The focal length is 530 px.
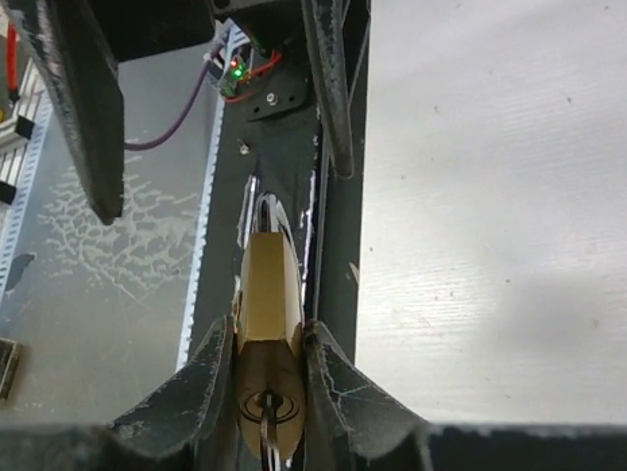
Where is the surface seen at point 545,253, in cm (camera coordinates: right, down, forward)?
(14.3, 1.1, 33.3)

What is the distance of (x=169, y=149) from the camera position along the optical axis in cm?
57.1

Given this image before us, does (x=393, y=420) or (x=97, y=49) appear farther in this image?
(x=97, y=49)

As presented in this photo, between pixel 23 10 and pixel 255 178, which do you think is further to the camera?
pixel 255 178

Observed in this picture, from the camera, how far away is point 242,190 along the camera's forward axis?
485 mm

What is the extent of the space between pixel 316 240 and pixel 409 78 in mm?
151

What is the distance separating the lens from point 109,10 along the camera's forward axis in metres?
0.183

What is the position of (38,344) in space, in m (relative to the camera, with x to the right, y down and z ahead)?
(-0.313, 0.124, 0.572)

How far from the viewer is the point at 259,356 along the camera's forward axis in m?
0.111

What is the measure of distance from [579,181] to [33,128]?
0.736m

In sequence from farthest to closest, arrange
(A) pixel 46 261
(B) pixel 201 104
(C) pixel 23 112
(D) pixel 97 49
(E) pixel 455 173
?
1. (C) pixel 23 112
2. (A) pixel 46 261
3. (B) pixel 201 104
4. (E) pixel 455 173
5. (D) pixel 97 49

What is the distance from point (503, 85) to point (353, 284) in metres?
0.178

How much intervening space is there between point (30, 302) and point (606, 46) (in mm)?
622

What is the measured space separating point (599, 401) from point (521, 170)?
152 mm

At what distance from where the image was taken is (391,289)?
1.239 ft

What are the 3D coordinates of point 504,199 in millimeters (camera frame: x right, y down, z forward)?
(126, -24, 359)

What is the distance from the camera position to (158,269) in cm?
51.0

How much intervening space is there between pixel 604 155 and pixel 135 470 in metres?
0.362

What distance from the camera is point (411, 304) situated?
1.200 ft

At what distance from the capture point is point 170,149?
1.867ft

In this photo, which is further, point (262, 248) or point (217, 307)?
point (217, 307)

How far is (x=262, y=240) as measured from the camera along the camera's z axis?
134 mm

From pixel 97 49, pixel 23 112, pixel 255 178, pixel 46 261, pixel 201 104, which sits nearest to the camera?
pixel 97 49
